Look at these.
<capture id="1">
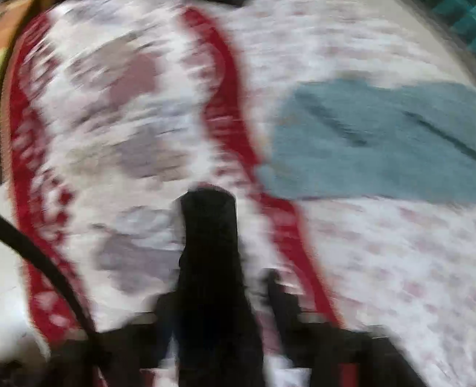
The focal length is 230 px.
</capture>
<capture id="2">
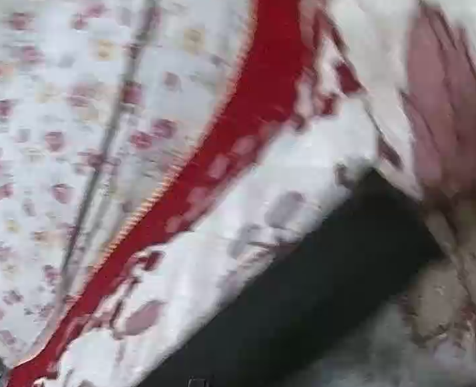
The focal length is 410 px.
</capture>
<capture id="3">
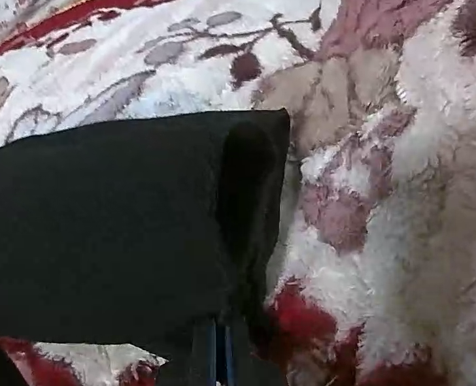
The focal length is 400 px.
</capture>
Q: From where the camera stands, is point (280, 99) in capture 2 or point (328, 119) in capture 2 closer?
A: Point (328, 119) in capture 2.
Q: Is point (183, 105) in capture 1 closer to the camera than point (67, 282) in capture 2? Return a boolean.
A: True
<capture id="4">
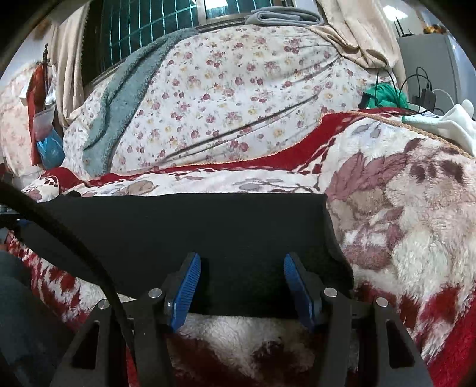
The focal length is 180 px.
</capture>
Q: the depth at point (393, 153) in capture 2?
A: Around 197 millimeters.
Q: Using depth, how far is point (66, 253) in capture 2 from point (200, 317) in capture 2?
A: Around 309 millimeters.
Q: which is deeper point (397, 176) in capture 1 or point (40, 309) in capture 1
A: Point (397, 176) in capture 1.
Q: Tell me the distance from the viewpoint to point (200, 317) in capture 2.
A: Around 229 millimeters.
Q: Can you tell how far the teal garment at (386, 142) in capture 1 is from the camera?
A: Around 383 millimeters.
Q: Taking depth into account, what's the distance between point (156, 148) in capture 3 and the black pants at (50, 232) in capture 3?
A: Around 51 millimeters.
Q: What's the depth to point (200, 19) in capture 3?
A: Around 282 millimeters.
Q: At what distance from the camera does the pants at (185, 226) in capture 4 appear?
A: Around 151 millimeters.
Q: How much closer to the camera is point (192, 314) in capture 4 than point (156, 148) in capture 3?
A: 51 millimeters.
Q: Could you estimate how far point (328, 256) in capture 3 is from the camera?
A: Around 132 millimeters.
